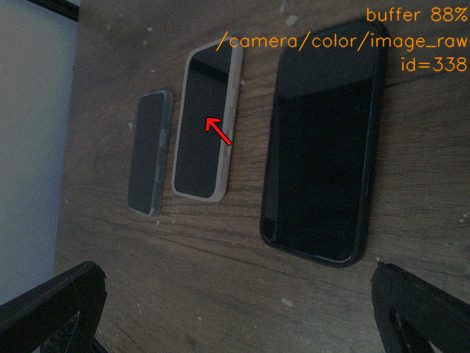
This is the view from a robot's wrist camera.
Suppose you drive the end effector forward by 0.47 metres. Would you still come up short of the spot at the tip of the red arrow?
no
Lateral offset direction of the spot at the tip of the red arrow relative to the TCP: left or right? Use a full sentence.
The spot at the tip of the red arrow lies to the gripper's left.
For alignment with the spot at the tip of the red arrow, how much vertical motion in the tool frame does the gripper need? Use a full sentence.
The tool-frame vertical offset from the gripper line to the spot at the tip of the red arrow comes out to 0.006 metres up.
